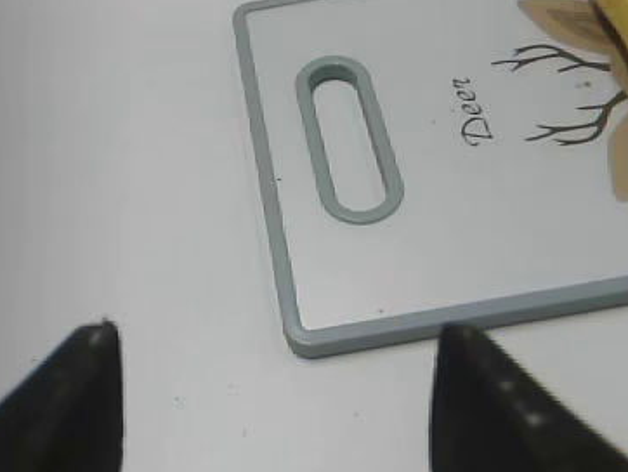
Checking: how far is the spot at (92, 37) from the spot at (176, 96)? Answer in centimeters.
Around 7.4cm.

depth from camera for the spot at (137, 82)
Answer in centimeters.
The depth is 45.5cm.

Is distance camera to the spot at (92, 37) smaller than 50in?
yes

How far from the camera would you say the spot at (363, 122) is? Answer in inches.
Roughly 16.8in.

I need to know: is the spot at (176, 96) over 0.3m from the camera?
yes

